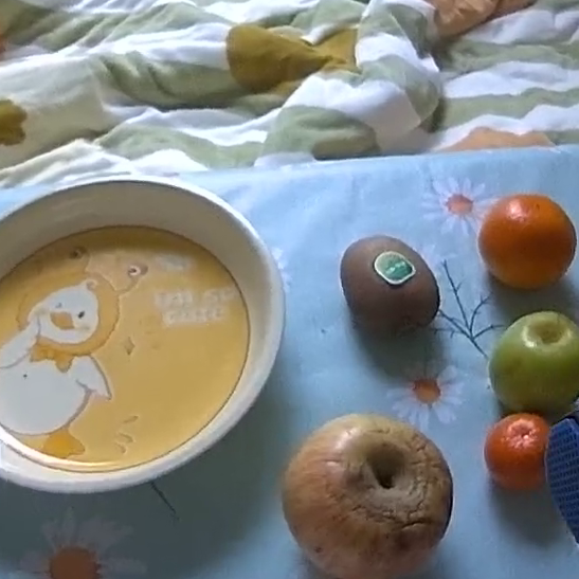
[request] Is the width of the kiwi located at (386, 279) smaller than 2.1 centimetres? (Y/N)
[reply] N
[request] Should the kiwi be slid right or left to be centred horizontally, assuming the camera doesn't move?
[reply] Left
